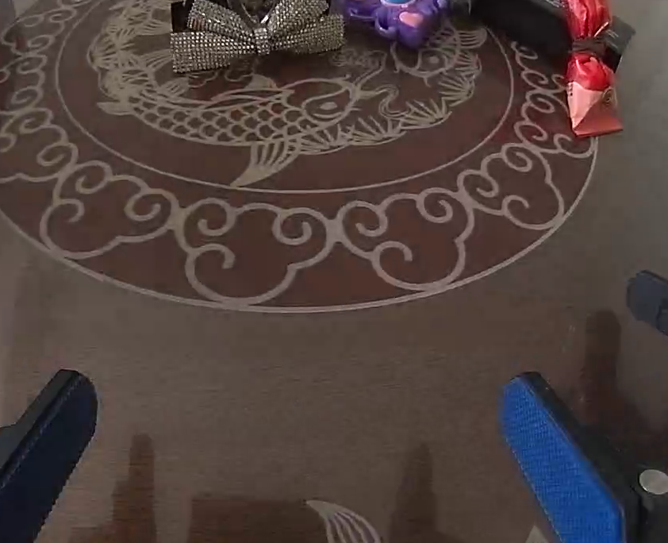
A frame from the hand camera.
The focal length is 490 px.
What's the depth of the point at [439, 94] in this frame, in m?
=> 0.231 meters, roughly.
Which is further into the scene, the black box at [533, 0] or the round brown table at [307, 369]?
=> The black box is the more distant one.
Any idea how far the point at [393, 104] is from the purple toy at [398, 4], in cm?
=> Close to 7.0 centimeters.
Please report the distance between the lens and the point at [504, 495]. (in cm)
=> 13.9 centimeters from the camera.
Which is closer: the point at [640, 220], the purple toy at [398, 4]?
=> It's the point at [640, 220].
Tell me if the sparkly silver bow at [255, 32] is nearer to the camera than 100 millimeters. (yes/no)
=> No.
